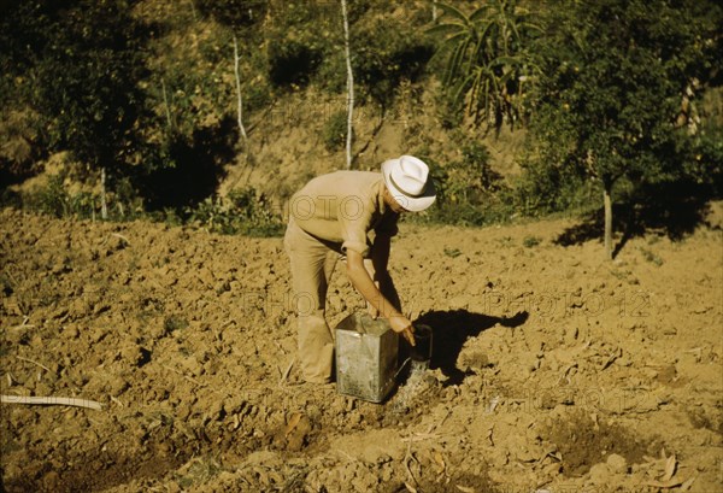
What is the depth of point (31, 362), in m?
4.883
